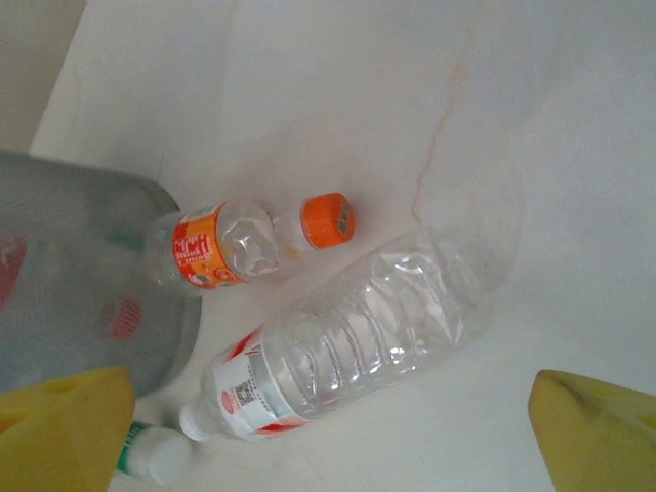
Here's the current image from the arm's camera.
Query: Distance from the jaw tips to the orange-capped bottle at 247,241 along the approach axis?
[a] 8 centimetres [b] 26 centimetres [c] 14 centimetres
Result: [c] 14 centimetres
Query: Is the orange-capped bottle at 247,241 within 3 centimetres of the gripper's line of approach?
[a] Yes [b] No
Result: [b] No
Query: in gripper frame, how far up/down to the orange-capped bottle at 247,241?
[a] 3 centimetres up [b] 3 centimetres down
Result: [b] 3 centimetres down
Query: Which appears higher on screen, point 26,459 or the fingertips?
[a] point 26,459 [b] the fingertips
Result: [b] the fingertips
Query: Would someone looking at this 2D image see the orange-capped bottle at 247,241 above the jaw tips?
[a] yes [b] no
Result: [a] yes
